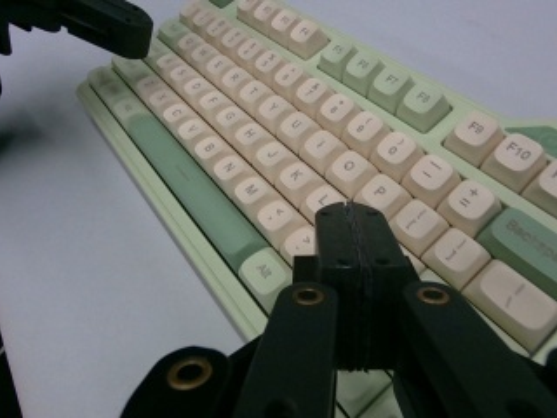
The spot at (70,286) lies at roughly 204 mm from the camera.
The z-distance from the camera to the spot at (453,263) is 127 mm.
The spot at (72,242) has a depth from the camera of 220 mm.
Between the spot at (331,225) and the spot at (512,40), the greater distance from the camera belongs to the spot at (512,40).
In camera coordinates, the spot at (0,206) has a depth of 252 mm.
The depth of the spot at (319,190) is 160 mm.
